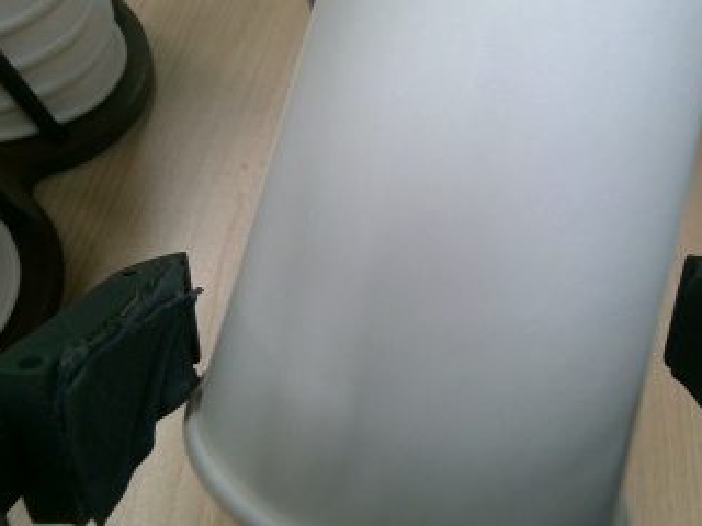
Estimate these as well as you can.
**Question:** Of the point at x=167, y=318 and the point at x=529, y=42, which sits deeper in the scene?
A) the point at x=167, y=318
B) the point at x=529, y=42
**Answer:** A

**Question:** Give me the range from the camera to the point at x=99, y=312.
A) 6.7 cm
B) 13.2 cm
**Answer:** A

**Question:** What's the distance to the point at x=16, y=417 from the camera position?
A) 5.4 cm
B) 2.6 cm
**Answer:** A

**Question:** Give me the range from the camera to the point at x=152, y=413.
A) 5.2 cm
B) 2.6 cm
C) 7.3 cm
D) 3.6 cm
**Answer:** C

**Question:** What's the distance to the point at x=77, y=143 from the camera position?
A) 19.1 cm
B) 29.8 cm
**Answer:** A

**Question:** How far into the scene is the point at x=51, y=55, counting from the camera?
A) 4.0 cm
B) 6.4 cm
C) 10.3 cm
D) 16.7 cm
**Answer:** D

